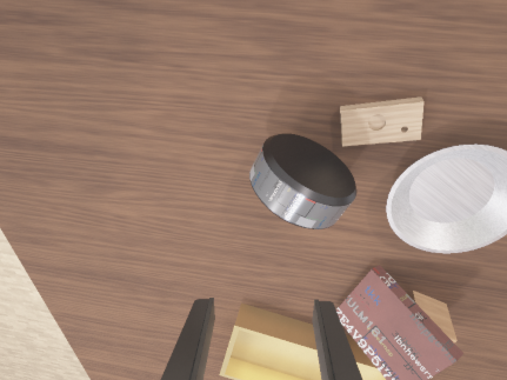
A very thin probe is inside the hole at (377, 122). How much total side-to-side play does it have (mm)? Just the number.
14
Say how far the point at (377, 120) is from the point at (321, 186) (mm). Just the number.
78
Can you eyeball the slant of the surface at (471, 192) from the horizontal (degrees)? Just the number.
0
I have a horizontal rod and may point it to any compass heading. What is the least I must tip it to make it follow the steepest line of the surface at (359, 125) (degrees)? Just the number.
0
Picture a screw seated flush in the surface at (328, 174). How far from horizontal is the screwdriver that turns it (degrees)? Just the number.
0
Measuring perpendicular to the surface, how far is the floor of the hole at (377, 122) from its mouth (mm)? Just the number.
4
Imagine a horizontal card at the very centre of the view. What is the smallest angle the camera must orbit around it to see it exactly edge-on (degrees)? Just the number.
55
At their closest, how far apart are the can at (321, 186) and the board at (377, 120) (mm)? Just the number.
10
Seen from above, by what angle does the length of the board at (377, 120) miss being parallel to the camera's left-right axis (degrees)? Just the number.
12
